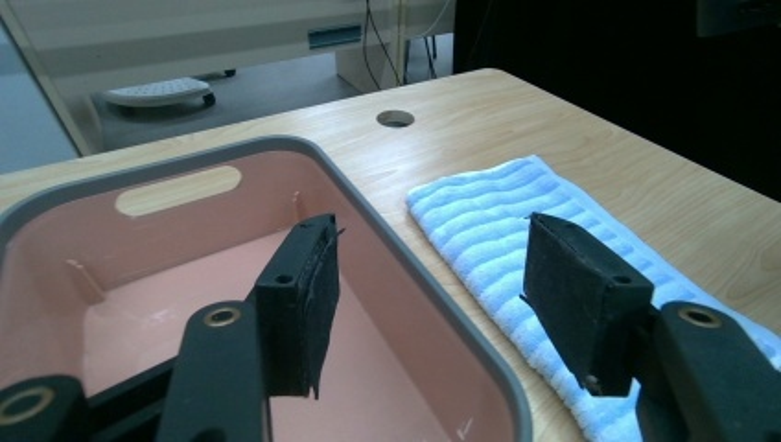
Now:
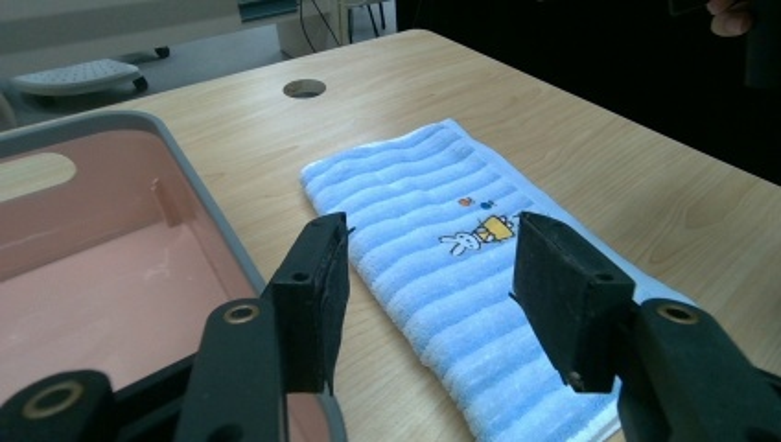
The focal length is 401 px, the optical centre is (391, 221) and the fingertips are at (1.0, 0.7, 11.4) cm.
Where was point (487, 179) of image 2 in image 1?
[572, 211]
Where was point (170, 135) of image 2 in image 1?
[327, 157]
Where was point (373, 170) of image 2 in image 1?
[470, 196]
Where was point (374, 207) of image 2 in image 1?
[477, 229]
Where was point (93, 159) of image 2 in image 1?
[255, 172]
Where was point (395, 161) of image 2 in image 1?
[488, 189]
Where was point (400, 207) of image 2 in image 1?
[498, 230]
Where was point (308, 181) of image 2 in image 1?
[414, 202]
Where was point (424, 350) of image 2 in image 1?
[533, 353]
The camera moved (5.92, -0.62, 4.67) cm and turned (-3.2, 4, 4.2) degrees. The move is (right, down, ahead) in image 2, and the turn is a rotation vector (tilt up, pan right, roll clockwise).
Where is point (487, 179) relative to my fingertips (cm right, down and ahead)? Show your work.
Match in image 1: (572, 211)
Lens distortion: small
Corrected for the turn = (572, 211) rotated by (3.2, -4, -4.2) degrees = (538, 177)
Disparity in x = 538 - 487 = 51 px
Pixels from centre = 538 - 391 = 147 px
Depth = (focal length · move right - pixels from centre · move ahead) / disparity = (401 · 5.92 - 147 · 4.67) / 51 = (2373.92 - 686.49) / 51 = 1687.43 / 51 = 33.1 cm
Right of the camera = (x - centre x) · depth / focal length = (487 - 391) · 33.1 / 401 = 7.9 cm
Down from the camera = (y - centre y) · depth / focal length = (179 - 221) · 33.1 / 401 = -3.5 cm
Offset = (right, down, depth) - fingertips = (7.9, -3.5, 33.1) - (1.0, 0.7, 11.4) = (6.9, -4.2, 21.7) cm
Between the fingers? no
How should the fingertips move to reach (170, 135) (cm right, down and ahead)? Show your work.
Match in image 1: (327, 157)
Lens distortion: small
Corrected for the turn = (327, 157) rotated by (3.2, -4, -4.2) degrees = (292, 139)
Disparity in x = 292 - 170 = 122 px
Pixels from centre = 292 - 391 = -99 px
Depth = (focal length · move right - pixels from centre · move ahead) / disparity = (401 · 5.92 - (-99) · 4.67) / 122 = (2373.92 - (-462.33)) / 122 = 2836.25 / 122 = 23.2 cm
Right of the camera = (x - centre x) · depth / focal length = (170 - 391) · 23.2 / 401 = -12.8 cm
Down from the camera = (y - centre y) · depth / focal length = (135 - 221) · 23.2 / 401 = -5.0 cm
Offset = (right, down, depth) - fingertips = (-12.8, -5.0, 23.2) - (1.0, 0.7, 11.4) = (-13.8, -5.7, 11.8) cm
Between the fingers? no
